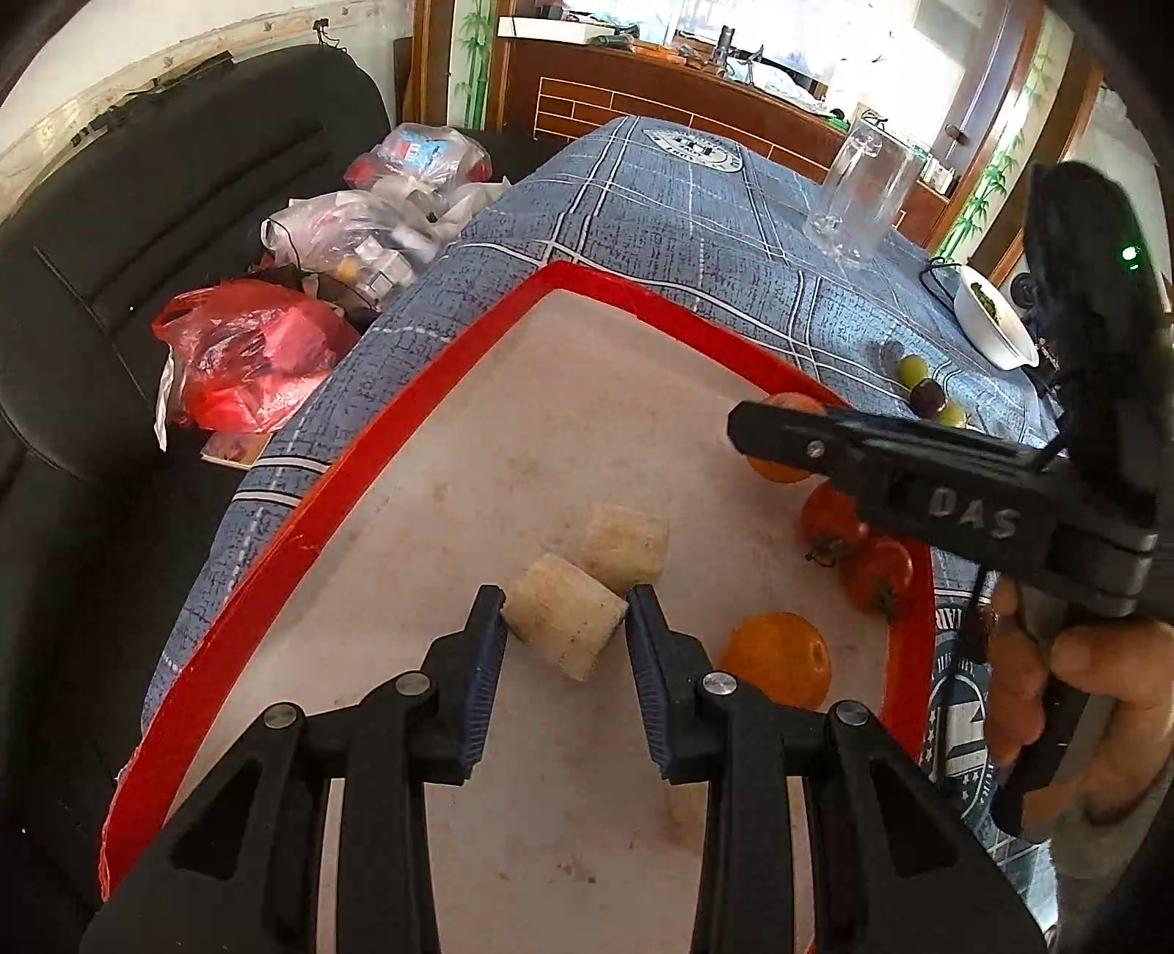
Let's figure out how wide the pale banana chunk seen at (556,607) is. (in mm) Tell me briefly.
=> The estimated width of the pale banana chunk seen at (556,607) is 27 mm.
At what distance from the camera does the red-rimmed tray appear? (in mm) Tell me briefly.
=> From the lens, the red-rimmed tray is about 195 mm away.
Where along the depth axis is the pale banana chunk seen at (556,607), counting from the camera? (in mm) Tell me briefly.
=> The range from the camera to the pale banana chunk seen at (556,607) is 107 mm.
